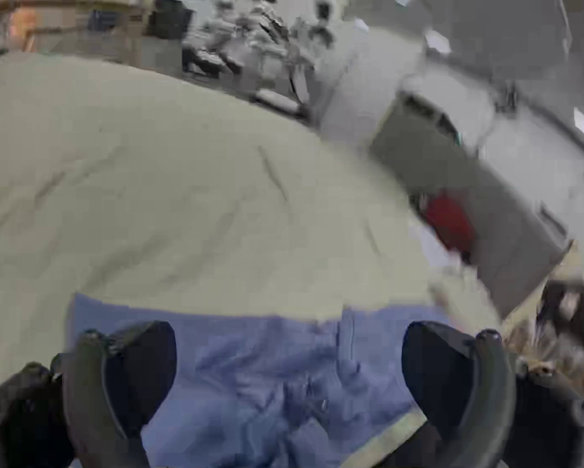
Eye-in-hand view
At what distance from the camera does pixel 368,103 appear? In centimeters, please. Estimated at 258.2 centimeters.
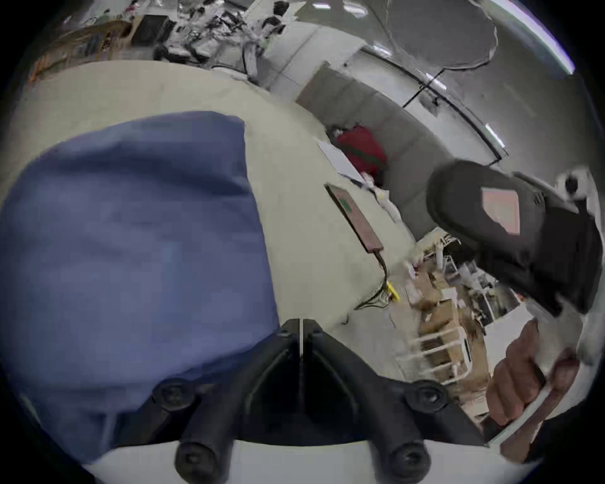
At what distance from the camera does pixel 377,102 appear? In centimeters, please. Estimated at 62.3 centimeters.
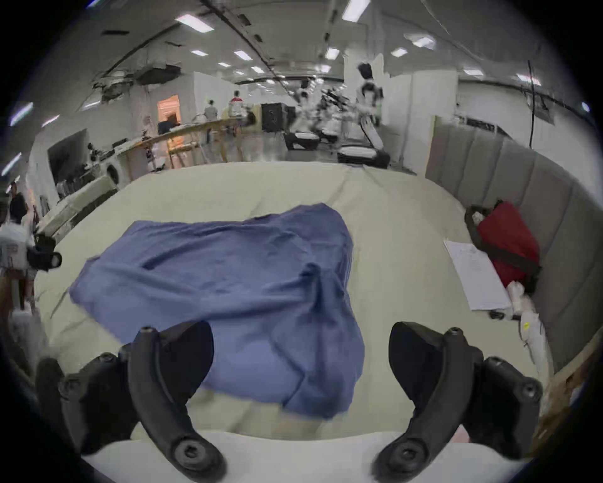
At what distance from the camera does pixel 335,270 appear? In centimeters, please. Estimated at 27.8 centimeters.
